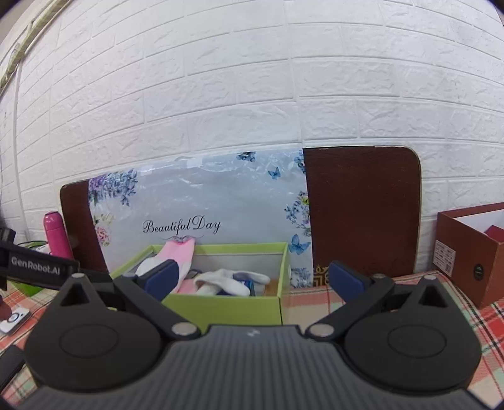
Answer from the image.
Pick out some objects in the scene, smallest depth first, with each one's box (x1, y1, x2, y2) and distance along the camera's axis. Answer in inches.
- white sock: [194, 269, 270, 296]; 11.8 in
- dark brown wooden board: [60, 146, 421, 285]; 14.3 in
- floral plastic sheet: [89, 145, 313, 287]; 15.5 in
- green box: [111, 243, 290, 332]; 15.9 in
- pink sock: [154, 238, 195, 293]; 16.2 in
- pink bottle: [43, 211, 73, 259]; 17.9 in

